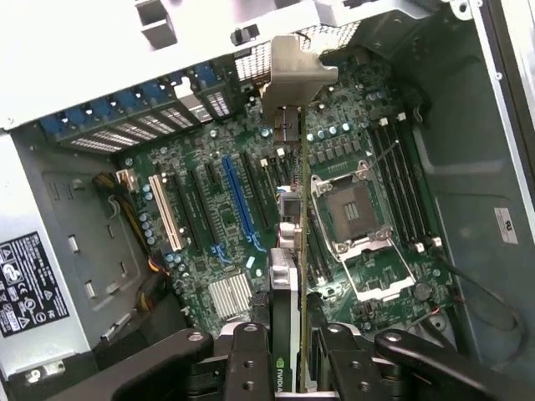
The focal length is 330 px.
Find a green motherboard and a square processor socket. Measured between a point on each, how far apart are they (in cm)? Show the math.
Green motherboard: pixel (221, 171), depth: about 37.1 cm
Square processor socket: pixel (349, 206), depth: about 37.4 cm
Difference across the image: about 15.0 cm
Depth difference = 37.4 - 37.1 = 0.3 cm
Straight-line distance = sqrt(difference across the image^2 + depth difference^2) = sqrt(15.0^2 + 0.3^2) = 15.0 cm
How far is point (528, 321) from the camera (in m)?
0.27
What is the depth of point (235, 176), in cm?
36.5
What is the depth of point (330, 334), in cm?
10.5
